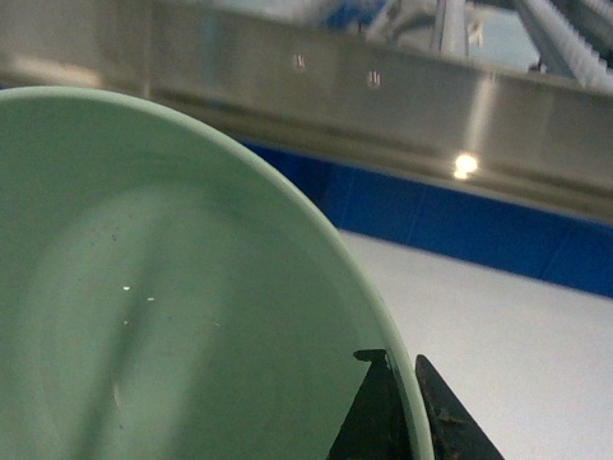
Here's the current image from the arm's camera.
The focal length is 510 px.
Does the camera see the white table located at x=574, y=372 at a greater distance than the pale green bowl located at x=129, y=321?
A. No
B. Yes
B
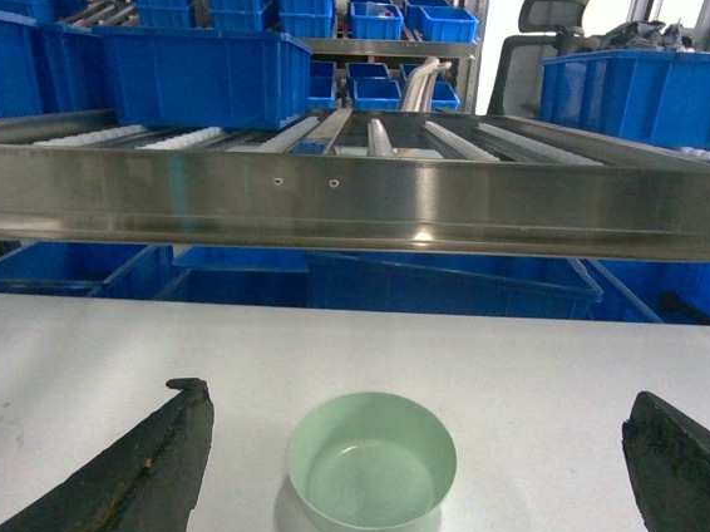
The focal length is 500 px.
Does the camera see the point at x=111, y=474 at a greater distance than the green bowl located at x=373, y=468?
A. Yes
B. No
B
